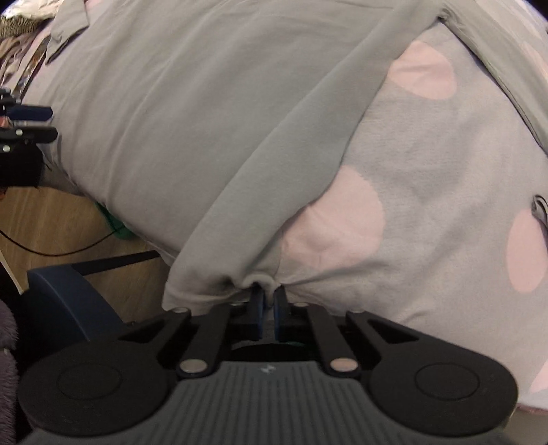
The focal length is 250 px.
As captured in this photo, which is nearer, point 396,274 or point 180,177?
point 396,274

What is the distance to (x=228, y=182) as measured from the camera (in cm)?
15.3

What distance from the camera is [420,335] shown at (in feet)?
0.216

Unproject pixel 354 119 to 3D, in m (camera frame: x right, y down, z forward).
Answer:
(0.055, -0.072, 0.149)

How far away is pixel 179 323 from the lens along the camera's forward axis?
77 millimetres

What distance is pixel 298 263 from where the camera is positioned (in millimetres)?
146

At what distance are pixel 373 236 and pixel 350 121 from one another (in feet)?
0.244

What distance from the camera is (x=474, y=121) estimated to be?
138mm

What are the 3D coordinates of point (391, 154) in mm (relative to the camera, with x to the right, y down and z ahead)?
(76, -48, 143)

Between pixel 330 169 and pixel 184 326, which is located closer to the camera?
pixel 184 326

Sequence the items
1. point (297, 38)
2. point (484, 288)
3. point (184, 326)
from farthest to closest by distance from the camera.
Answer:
point (297, 38)
point (484, 288)
point (184, 326)

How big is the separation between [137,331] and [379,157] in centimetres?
15.3

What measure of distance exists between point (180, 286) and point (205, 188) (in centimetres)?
6.2

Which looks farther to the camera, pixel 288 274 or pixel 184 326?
pixel 288 274

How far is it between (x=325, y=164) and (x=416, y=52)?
0.139 meters

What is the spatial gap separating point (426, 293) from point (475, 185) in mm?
85

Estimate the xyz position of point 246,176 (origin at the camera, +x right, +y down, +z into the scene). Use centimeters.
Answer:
(-1.3, -3.1, 14.2)

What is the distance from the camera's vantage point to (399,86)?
0.147 m

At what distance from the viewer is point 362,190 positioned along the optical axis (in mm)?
145

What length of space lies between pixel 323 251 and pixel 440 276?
7.9 cm

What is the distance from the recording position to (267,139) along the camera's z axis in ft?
0.486

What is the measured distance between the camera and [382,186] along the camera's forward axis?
0.470 ft

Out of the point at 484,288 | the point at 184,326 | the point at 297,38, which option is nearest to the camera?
the point at 184,326
